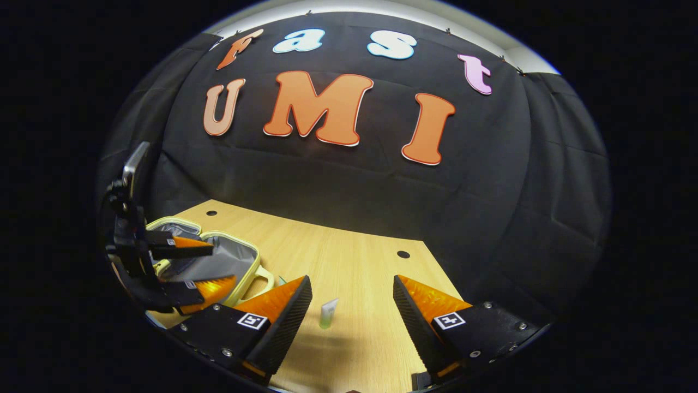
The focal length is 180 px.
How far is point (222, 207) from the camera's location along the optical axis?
2.149 ft

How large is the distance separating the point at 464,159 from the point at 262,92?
0.84 metres

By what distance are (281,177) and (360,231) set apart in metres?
0.40

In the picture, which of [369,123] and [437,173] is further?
[437,173]

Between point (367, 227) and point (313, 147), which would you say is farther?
point (367, 227)

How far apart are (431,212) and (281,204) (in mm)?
622

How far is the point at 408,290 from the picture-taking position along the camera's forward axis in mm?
114

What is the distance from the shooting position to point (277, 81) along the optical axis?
45.7 cm

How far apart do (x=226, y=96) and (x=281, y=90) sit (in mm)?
297

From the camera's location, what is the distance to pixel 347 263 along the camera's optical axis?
51.7 cm

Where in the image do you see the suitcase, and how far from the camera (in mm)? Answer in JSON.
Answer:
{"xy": [240, 254], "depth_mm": 388}

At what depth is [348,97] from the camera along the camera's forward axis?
0.49 m

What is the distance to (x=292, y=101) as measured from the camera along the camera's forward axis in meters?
0.50

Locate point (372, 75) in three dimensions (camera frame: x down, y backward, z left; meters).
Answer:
(-0.497, -0.448, -0.074)

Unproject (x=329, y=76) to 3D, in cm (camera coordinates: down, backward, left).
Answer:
(-49.5, -45.5, 7.4)

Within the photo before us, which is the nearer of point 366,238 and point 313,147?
point 313,147

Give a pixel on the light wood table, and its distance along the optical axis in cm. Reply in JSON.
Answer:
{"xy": [354, 256], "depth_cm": 55.5}

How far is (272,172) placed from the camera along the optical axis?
0.62 metres

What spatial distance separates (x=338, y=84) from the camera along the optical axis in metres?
0.47
